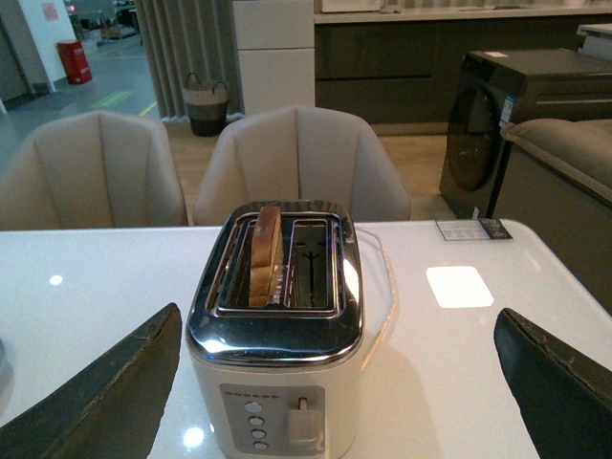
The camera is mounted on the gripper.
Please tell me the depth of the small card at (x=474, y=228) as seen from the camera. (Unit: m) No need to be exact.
about 0.77 m
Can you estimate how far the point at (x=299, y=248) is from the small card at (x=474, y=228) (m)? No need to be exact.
about 0.46 m
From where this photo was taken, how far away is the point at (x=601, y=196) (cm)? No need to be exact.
about 115 cm
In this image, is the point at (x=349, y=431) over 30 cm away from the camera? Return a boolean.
true
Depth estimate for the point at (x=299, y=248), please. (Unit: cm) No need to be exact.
about 47 cm
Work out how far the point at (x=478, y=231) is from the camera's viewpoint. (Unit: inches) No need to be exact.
about 30 in
